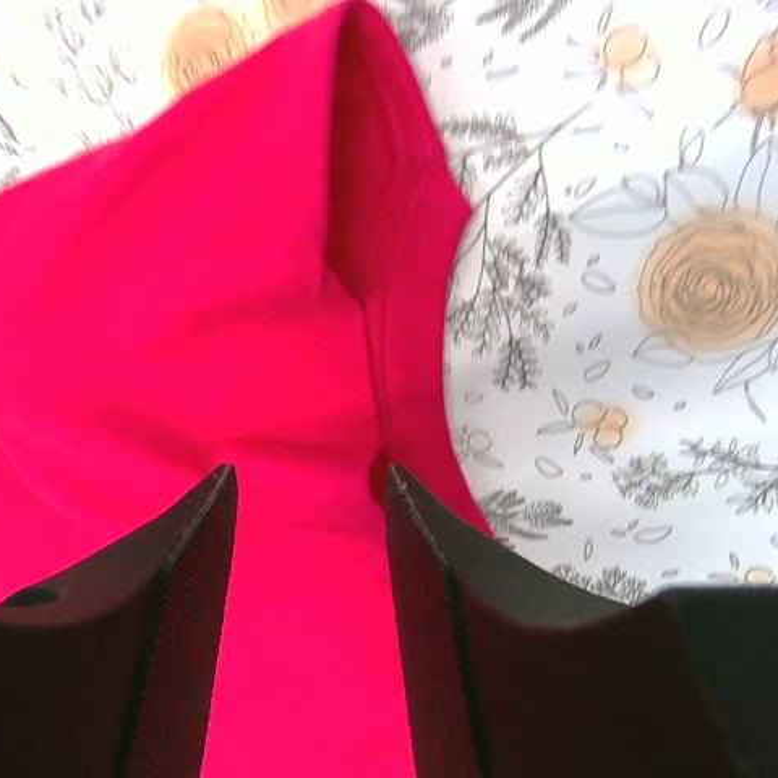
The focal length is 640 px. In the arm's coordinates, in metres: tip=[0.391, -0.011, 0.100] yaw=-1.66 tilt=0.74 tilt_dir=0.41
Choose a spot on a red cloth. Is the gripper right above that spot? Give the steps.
Red cloth: at (214, 290)
Where the gripper would land: (409, 399)
Error right in the image: about -0.074 m
Error up in the image: about 0.037 m
Image right, in the arm's axes = (cos(yaw), sin(yaw)) = (cos(-1.66), sin(-1.66)) = (-0.089, -0.996)
Image up, in the arm's axes = (-sin(yaw), cos(yaw)) = (0.996, -0.089)
Move = error right * image right + error up * image up = -0.074 * (-0.089, -0.996) + 0.037 * (0.996, -0.089) = (0.043, 0.070) m
Target = tip + move = (0.391, -0.011) + (0.043, 0.070) = (0.434, 0.059) m
Distance to move = sqrt(0.043^2 + 0.070^2) = 0.082 m
Lined up (within 0.02 m)? 0.082 >= 0.02, so no
